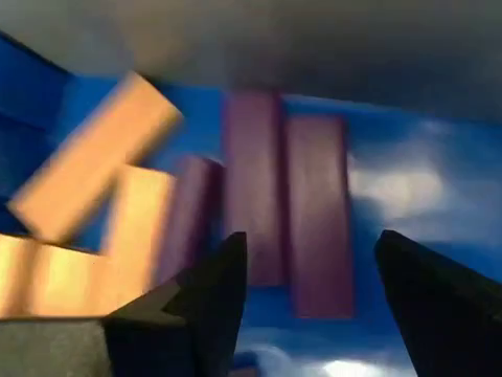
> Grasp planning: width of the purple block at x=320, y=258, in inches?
0.9
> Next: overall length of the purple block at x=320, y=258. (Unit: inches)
3.0
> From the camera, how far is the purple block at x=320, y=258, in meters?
0.129
